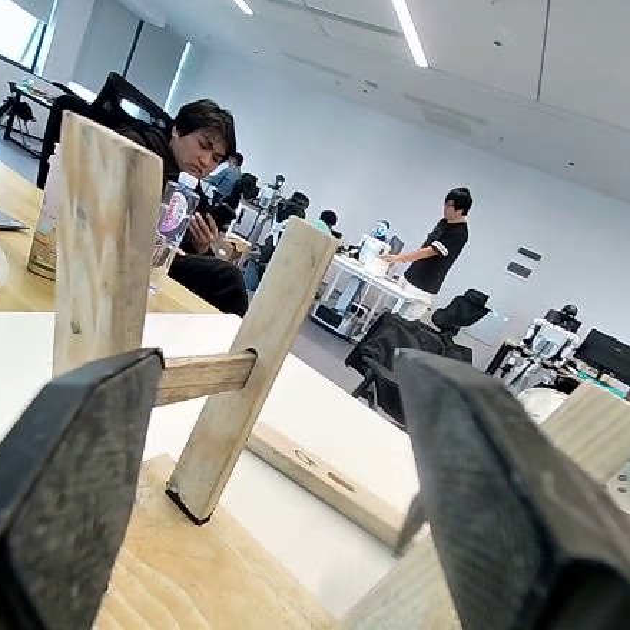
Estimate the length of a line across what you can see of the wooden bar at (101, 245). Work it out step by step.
Actual span: about 3.5 cm
Opposite edges: (57, 243), (152, 248)
Span in pixels = sqrt((152 - 57)^2 + (248 - 243)^2) = 95 px
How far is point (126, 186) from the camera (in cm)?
14.0
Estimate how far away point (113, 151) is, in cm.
13.8
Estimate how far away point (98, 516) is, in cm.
6.9
